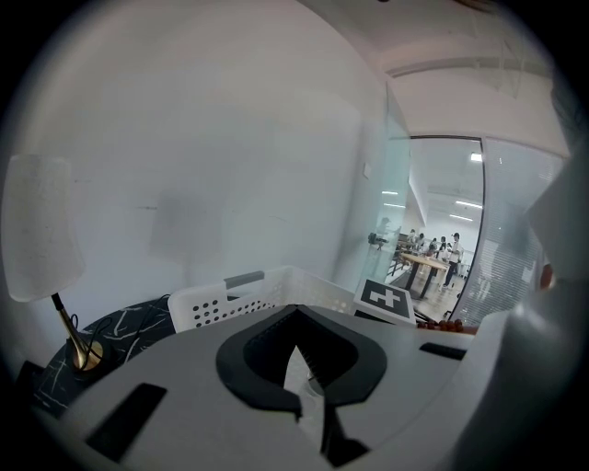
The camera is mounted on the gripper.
further back: the spot at pixel x=407, y=148 or the spot at pixel x=193, y=210:
The spot at pixel x=407, y=148.
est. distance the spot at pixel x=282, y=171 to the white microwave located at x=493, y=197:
Not in the image.
Euclidean distance the basket located at x=230, y=295 to the spot at pixel x=363, y=181:
0.986m.
dist the spot at pixel x=365, y=137 to the spot at pixel x=311, y=232:
0.775m.
